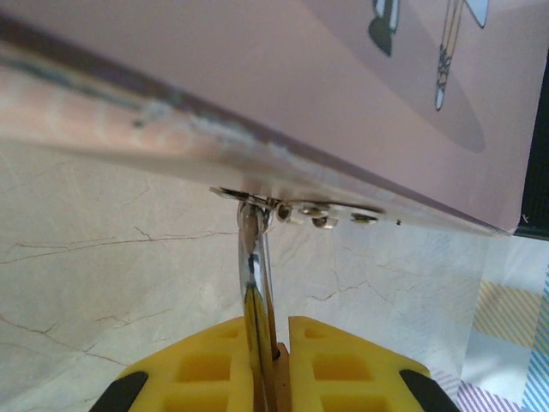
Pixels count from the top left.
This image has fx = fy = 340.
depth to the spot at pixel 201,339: 7.6 cm
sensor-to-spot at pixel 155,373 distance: 6.3 cm
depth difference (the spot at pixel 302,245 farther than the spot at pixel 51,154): 8.8 cm
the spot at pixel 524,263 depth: 55.4 cm
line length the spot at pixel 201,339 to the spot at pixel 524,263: 65.3 cm
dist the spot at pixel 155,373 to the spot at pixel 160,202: 6.5 cm
